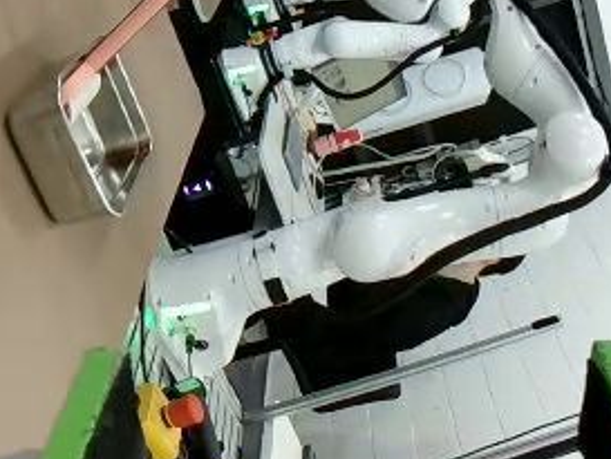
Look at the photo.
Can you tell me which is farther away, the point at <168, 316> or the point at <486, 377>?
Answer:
The point at <486, 377>.
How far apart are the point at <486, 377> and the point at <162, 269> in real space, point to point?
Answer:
~2.73 m.
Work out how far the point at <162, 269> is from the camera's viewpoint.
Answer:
~1.22 m.
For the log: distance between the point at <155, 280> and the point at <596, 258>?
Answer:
~3.37 m.
